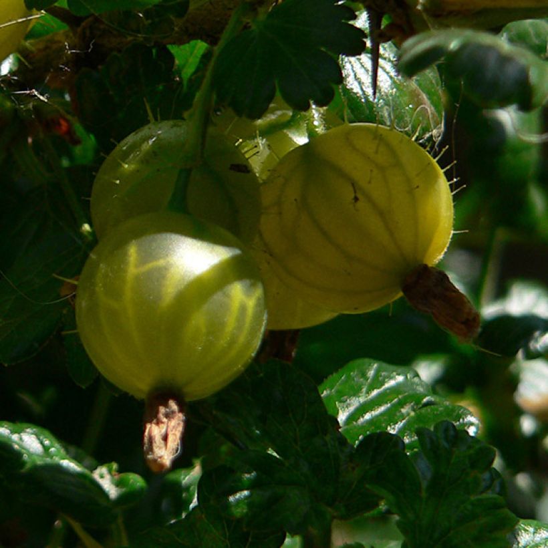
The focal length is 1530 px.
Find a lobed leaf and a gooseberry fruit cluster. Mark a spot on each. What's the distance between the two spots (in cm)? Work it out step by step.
Lobed leaf: pixel (387, 402), depth ≈ 15.8 cm
Gooseberry fruit cluster: pixel (285, 260), depth ≈ 13.9 cm
Offset in the image plane ≈ 1.8 cm
Depth offset = 15.8 − 13.9 = 1.9 cm
Straight-line distance = √(offset in the image plane² + depth offset²) = √(1.8² + 1.9²) = 2.6 cm
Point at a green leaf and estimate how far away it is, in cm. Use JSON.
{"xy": [279, 451], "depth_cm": 13.9}
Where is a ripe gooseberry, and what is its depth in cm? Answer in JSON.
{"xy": [355, 216], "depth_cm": 13.6}
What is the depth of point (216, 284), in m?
0.124
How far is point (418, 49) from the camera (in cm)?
12.1
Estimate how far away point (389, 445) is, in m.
0.140
